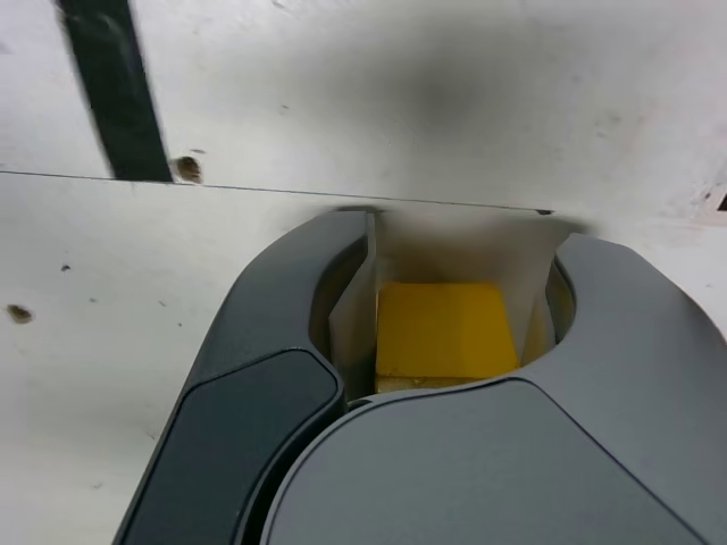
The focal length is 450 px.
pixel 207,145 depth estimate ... 129 mm
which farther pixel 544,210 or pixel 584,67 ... Pixel 544,210
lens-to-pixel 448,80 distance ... 116 mm
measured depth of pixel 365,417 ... 62 mm
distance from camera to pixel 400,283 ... 150 mm
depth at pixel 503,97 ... 117 mm
